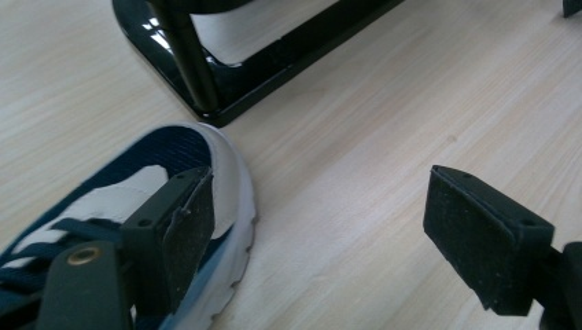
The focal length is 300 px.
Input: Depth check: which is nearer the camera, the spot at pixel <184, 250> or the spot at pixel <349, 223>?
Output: spot at pixel <184, 250>
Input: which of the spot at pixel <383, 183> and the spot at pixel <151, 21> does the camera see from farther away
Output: spot at pixel <151, 21>
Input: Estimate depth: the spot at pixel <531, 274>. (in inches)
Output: 2.6
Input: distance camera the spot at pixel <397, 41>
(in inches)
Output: 9.3
